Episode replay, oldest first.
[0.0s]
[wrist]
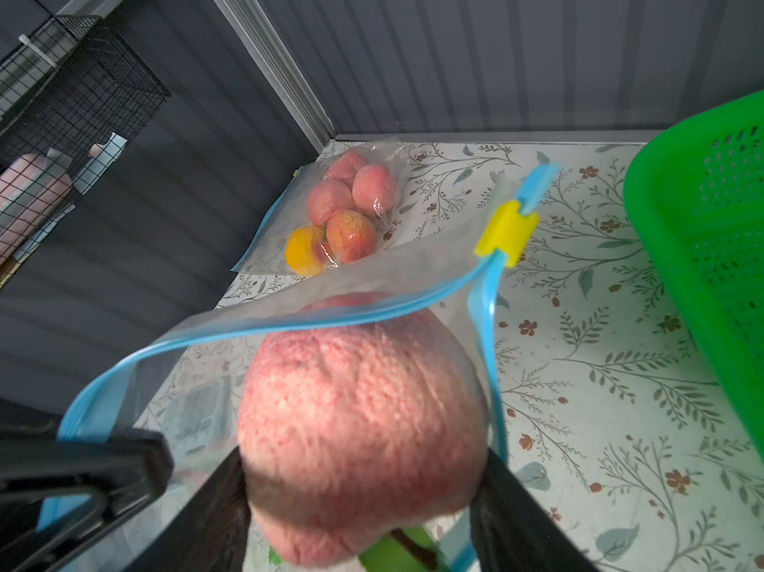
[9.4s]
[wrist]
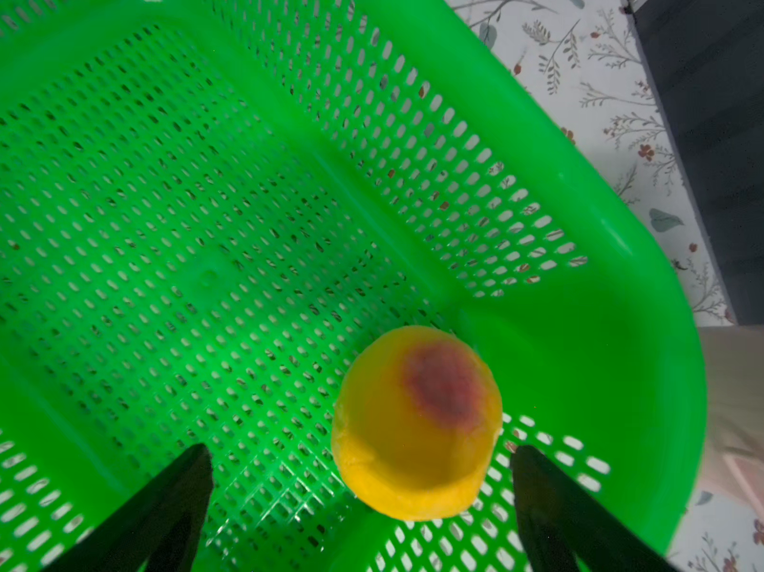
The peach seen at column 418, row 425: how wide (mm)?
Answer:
62
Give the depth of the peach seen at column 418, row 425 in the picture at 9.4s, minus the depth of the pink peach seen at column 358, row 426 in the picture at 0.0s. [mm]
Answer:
39
